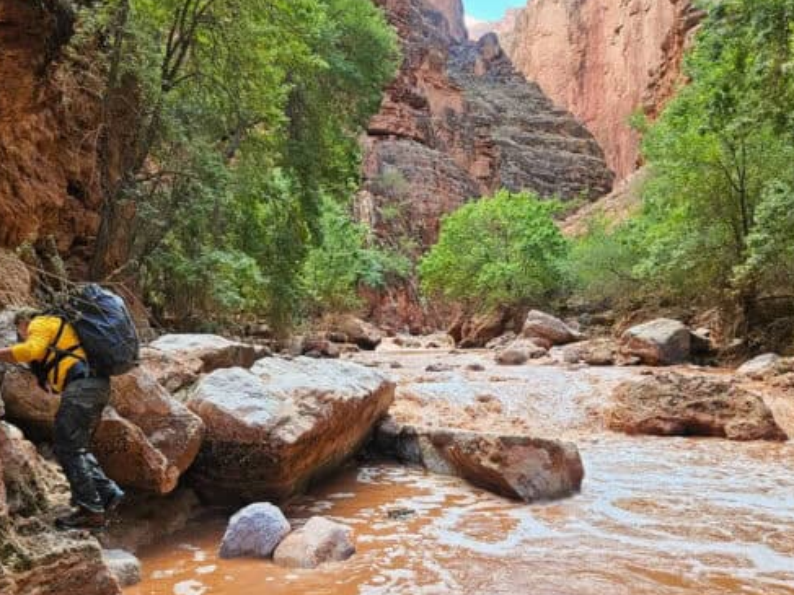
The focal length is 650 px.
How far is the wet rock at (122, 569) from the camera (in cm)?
400.0
